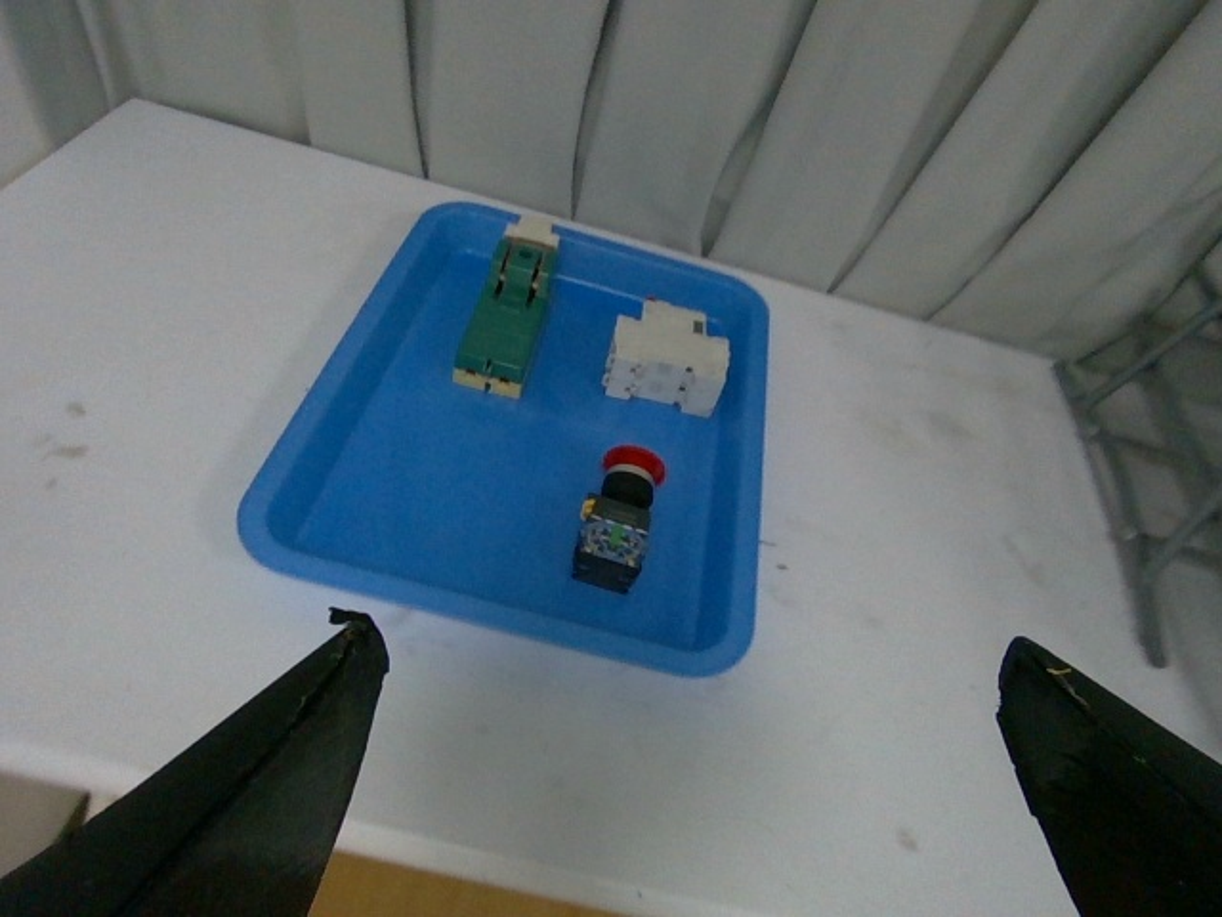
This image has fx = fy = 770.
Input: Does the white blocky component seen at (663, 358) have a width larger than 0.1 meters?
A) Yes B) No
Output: B
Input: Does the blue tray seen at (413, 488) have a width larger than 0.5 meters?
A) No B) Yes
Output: A
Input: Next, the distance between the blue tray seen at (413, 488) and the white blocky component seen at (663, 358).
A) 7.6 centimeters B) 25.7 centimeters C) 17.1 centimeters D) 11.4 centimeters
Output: C
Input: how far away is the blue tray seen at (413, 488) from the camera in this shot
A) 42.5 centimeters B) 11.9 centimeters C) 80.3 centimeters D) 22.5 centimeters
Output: A
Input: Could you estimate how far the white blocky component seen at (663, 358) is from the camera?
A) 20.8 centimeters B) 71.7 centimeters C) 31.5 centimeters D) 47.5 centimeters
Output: D
